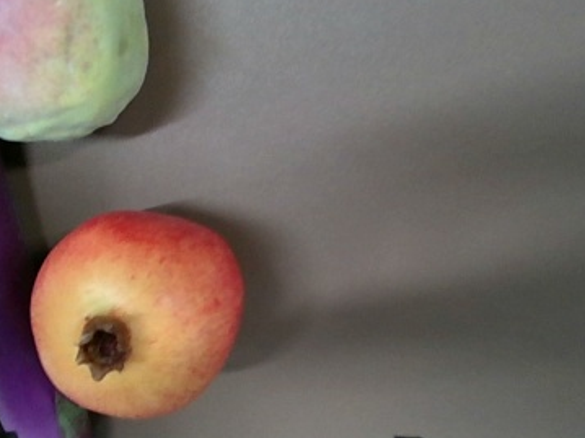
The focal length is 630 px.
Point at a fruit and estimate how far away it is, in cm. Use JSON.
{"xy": [139, 290], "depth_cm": 20.9}
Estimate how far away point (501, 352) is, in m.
0.253
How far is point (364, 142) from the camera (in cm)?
24.4
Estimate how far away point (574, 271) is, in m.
0.239
